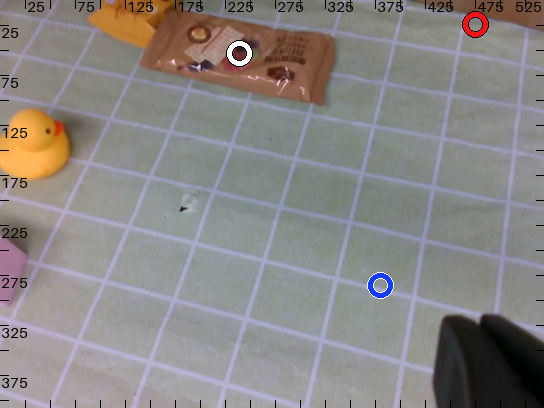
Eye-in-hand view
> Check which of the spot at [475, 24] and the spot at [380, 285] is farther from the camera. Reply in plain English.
The spot at [475, 24] is more distant.
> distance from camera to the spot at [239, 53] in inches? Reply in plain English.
I'd say 15.4 inches.
